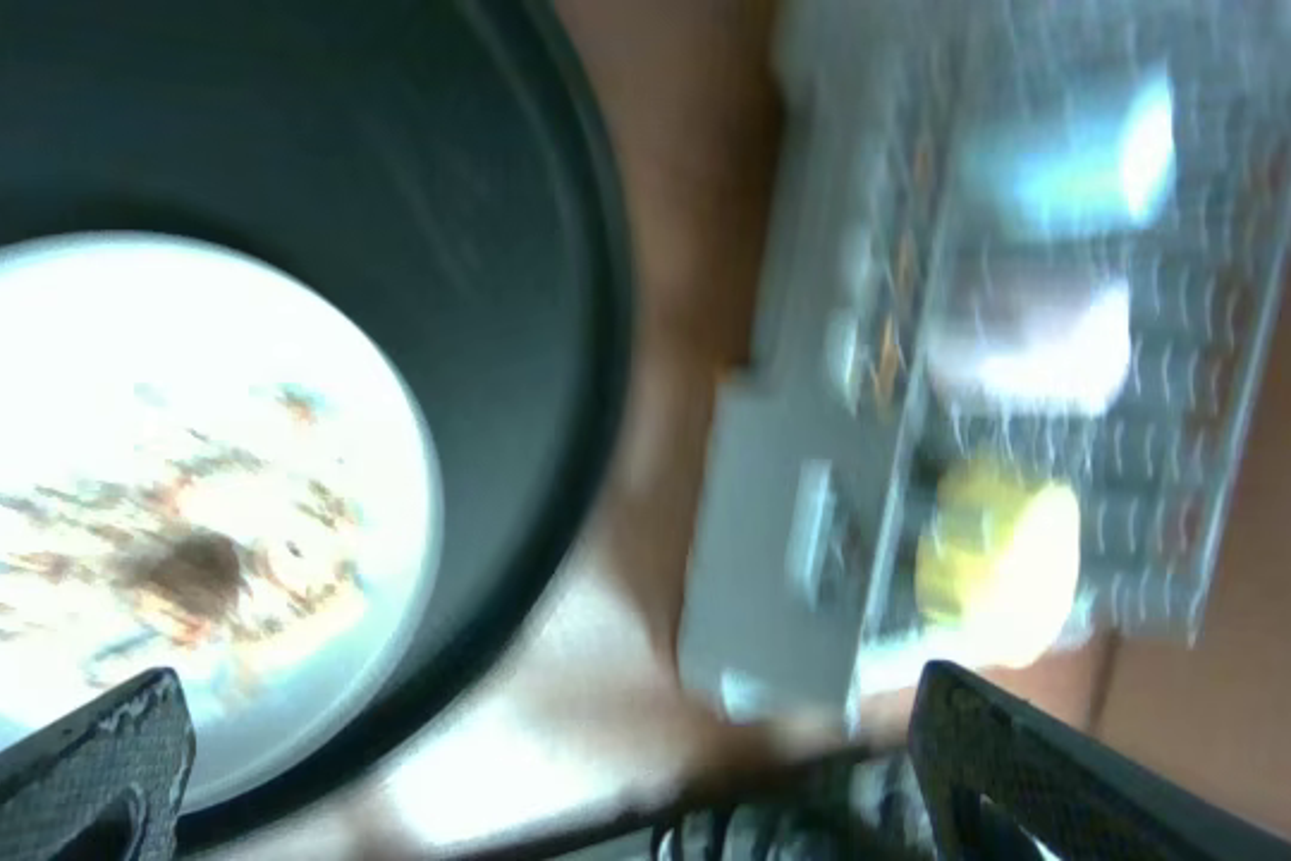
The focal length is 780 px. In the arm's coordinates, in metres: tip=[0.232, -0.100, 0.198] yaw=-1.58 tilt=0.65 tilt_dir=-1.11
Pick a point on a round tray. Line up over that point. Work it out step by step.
Round tray: at (505, 285)
Going straight down, the gripper lands at: (220, 445)
Offset right in the picture ≈ 0.118 m
Offset up in the picture ≈ 0.052 m
Picture right, in the arm's axes = (cos(yaw), sin(yaw)) = (cos(-1.58), sin(-1.58)) = (-0.009, -1.000)
Picture up, in the arm's axes = (-sin(yaw), cos(yaw)) = (1.000, -0.009)
Move = offset right × picture right + offset up × picture up = 0.118 × (-0.009, -1.000) + 0.052 × (1.000, -0.009) = (0.051, -0.118) m
Goal = tip + move = (0.232, -0.100) + (0.051, -0.118) = (0.283, -0.218) m
Distance to move = √(0.051² + (-0.118)²) = 0.129 m
Already lined up (within 0.02 m)? 0.129 ≥ 0.02, so no
